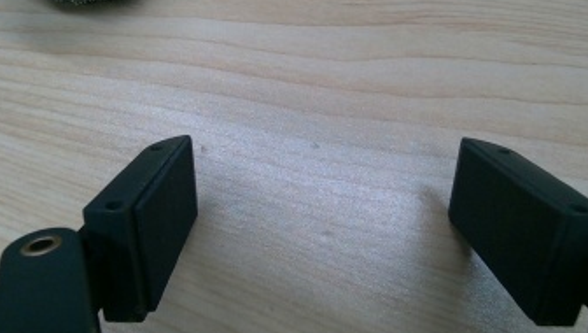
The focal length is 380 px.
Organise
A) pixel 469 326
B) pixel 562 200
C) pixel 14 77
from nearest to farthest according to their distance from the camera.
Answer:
pixel 562 200 < pixel 469 326 < pixel 14 77

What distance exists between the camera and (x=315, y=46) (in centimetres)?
13.4

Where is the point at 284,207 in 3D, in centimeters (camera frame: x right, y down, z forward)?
(-0.3, 1.2, 11.0)

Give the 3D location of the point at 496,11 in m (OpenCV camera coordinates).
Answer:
(0.078, -0.060, 0.143)

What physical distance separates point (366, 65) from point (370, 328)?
8.3cm

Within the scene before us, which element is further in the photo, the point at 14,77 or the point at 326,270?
the point at 14,77

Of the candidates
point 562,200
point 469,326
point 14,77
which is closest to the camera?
point 562,200

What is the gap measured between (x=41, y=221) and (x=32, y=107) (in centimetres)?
4.0

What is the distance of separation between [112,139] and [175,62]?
34 mm

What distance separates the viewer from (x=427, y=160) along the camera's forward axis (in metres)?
0.12

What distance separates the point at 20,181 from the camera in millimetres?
111

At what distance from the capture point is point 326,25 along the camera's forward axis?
0.14 metres

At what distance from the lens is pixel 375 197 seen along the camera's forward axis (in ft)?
0.37

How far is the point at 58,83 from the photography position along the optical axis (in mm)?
125

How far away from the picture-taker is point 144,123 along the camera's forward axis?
4.71 inches

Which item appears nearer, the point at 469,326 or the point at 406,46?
the point at 469,326

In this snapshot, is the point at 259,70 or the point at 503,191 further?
the point at 259,70

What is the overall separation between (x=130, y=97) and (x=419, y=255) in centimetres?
10.1

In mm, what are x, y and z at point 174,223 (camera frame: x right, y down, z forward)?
(-25, 12, 79)

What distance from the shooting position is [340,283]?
0.334ft

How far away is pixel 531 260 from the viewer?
7.0cm

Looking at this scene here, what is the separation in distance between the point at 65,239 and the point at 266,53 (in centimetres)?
9.2
